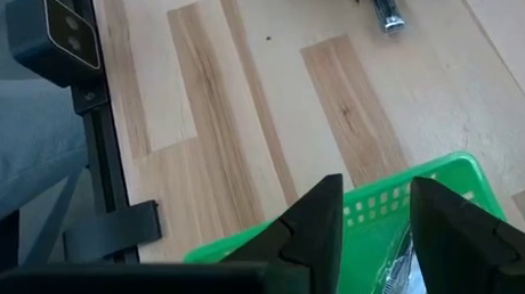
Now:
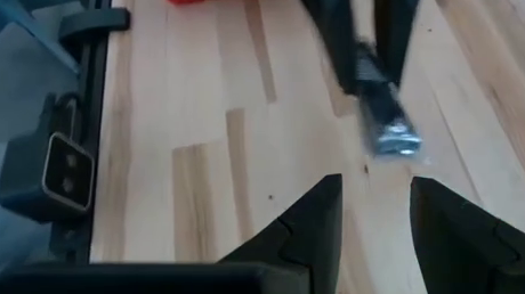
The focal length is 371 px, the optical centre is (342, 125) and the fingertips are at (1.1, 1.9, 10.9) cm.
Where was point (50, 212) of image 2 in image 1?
[65, 70]
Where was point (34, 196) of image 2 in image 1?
[45, 47]
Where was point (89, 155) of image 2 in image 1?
[88, 23]
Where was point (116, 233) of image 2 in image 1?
[131, 89]
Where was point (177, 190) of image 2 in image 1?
[179, 46]
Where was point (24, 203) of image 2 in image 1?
[38, 58]
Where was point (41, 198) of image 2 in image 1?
[52, 50]
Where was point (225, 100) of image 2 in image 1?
out of view
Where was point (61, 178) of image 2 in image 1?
[65, 36]
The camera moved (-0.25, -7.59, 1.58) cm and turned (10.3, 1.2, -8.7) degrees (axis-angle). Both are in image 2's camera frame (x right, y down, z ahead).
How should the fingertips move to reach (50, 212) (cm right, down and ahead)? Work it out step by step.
Match in image 1: (65, 70)
Lens distortion: small
Corrected for the turn = (65, 70) rotated by (-10.3, -1.2, 8.7) degrees = (65, 95)
Disparity in y = 95 - 212 = -117 px
Pixels from centre = 95 - 125 = -30 px
Depth = (focal length · move down - pixels from centre · move ahead) / disparity = (371 · (-7.59) - (-30) · 1.58) / (-117) = (-2815.89 - (-47.4)) / (-117) = -2768.49 / (-117) = 23.7 cm
Right of the camera ≈ -18.9 cm
Down from the camera ≈ 5.7 cm
From the fingertips = (right, down, depth) - fingertips = (-18.9, 5.7, 23.7) - (1.1, 1.9, 10.9) = (-20.0, 3.8, 12.8) cm
Between the fingers? no
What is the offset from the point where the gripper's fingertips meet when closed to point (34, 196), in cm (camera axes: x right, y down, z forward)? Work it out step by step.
Match in image 1: (45, 47)
Lens distortion: small
Corrected for the turn = (45, 47) rotated by (-10.3, -1.2, 8.7) degrees = (52, 70)
Disparity in y = 70 - 196 = -126 px
Pixels from centre = 70 - 125 = -55 px
Depth = (focal length · move down - pixels from centre · move ahead) / disparity = (371 · (-7.59) - (-55) · 1.58) / (-126) = (-2815.89 - (-86.9)) / (-126) = -2728.99 / (-126) = 21.7 cm
Right of the camera ≈ -18.2 cm
Down from the camera ≈ 4.2 cm
From the fingertips = (right, down, depth) - fingertips = (-18.2, 4.2, 21.7) - (1.1, 1.9, 10.9) = (-19.3, 2.3, 10.8) cm
Between the fingers? no
